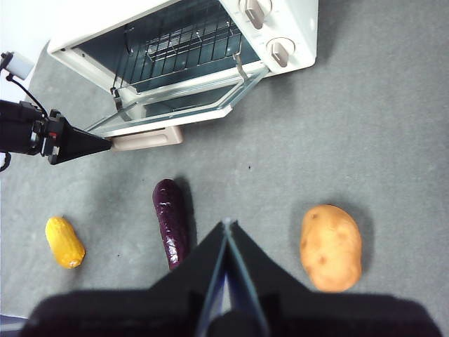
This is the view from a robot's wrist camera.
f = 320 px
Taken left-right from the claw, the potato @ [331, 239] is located 0.106 m right.
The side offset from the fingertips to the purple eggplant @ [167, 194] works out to 0.098 m left.
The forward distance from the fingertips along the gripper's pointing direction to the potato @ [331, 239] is 0.164 m.
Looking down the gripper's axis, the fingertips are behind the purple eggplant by 0.333 m.
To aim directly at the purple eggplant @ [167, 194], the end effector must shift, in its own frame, down.
